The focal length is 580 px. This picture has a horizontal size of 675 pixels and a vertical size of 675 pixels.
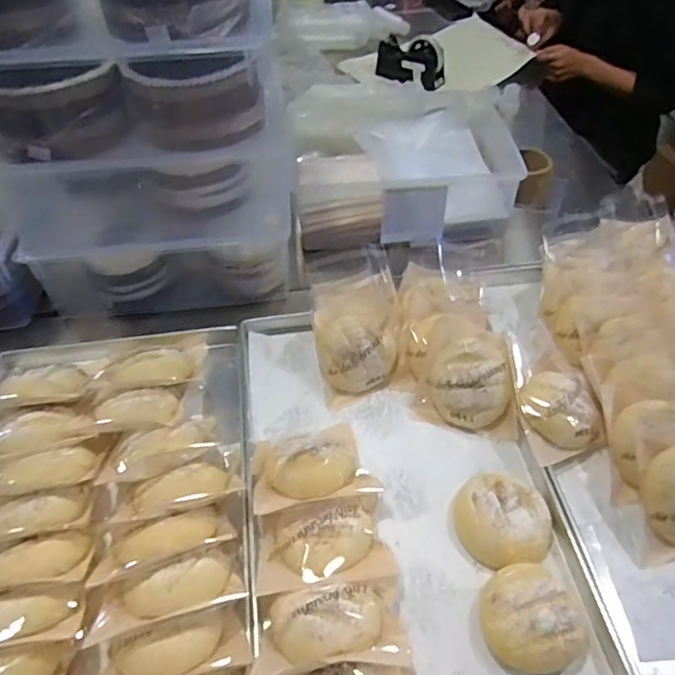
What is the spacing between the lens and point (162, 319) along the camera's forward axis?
0.891m

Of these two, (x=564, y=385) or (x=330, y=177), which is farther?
(x=330, y=177)

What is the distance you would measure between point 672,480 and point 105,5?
29.28 inches

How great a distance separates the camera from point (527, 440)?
0.666 m

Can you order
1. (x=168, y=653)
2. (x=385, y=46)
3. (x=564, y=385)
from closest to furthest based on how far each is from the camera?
(x=168, y=653)
(x=564, y=385)
(x=385, y=46)

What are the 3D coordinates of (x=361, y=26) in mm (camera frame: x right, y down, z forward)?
(63, -798, 1488)

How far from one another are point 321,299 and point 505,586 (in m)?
0.399

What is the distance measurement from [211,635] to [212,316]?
1.628 feet

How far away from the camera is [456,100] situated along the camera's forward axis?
108.9 centimetres

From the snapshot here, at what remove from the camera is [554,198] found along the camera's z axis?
101.1cm

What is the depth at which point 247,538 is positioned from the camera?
0.596m

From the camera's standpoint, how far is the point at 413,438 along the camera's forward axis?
69.5 cm

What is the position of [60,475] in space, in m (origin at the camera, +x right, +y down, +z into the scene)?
(-0.292, 0.146, 0.611)

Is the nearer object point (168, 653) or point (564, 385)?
point (168, 653)

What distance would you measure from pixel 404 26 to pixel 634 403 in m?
1.241

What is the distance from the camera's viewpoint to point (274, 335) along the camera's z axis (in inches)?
31.75

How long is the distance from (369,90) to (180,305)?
0.599 m

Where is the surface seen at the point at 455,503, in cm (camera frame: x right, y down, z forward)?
(12.9, 18.2, 63.5)

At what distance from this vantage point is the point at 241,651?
1.704ft

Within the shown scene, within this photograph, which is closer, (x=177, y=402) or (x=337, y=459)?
(x=337, y=459)

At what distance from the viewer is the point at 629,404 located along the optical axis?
67.5 centimetres

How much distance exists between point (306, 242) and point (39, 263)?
0.395 metres

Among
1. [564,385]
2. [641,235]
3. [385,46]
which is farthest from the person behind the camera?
[385,46]
